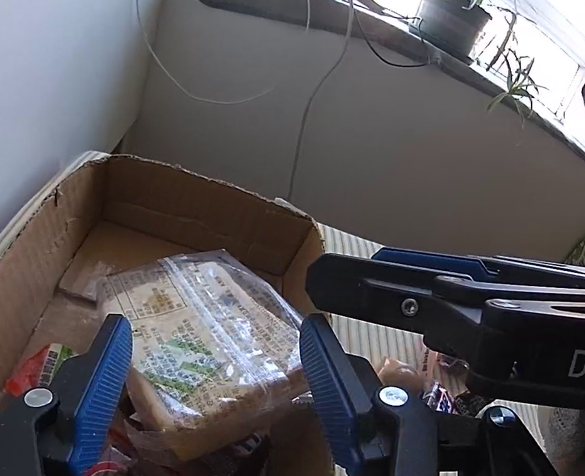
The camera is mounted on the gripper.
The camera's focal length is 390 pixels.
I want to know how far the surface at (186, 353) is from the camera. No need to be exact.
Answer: About 15 cm.
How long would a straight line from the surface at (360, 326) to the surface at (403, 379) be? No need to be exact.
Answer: About 6 cm.
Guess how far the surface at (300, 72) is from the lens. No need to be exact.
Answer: About 61 cm.
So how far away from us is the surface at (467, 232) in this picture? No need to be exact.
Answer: About 83 cm.
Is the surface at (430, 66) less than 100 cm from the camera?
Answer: Yep.
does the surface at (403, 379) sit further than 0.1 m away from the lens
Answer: Yep.
